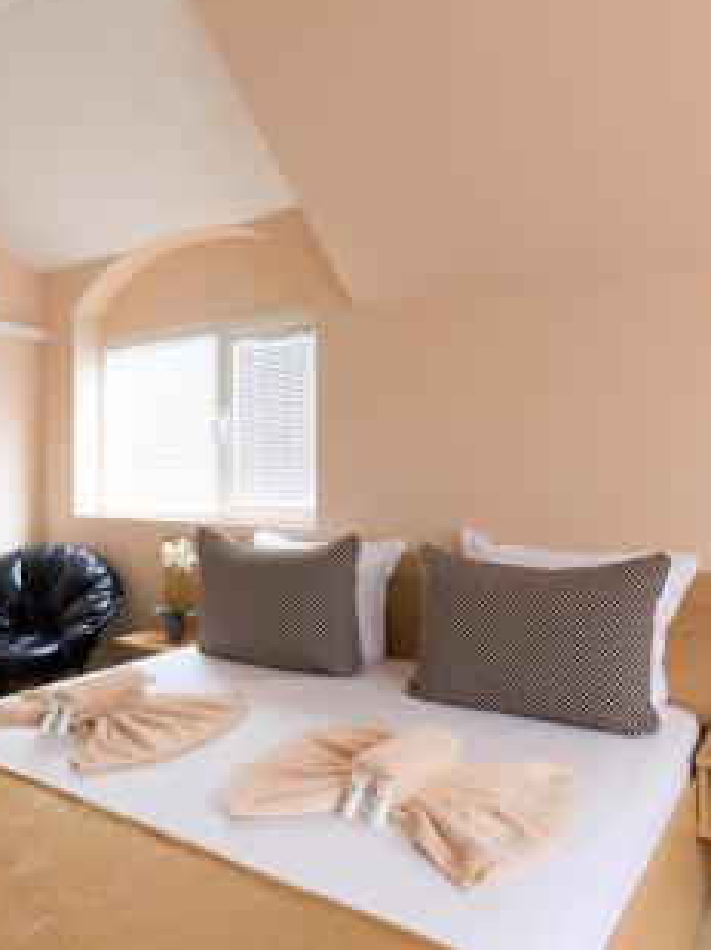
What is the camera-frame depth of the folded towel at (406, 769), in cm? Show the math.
Edge pixels: (341, 816), (446, 730)
True size across the line of sight ~ 27.4 cm
Size in pixels = sqrt((446 - 341)**2 + (816 - 730)**2) = 136 px
Focal length ~ 750 px
Depth = focal length * true size / size in pixels = 750 * 27.4 / 136 = 151.1 cm
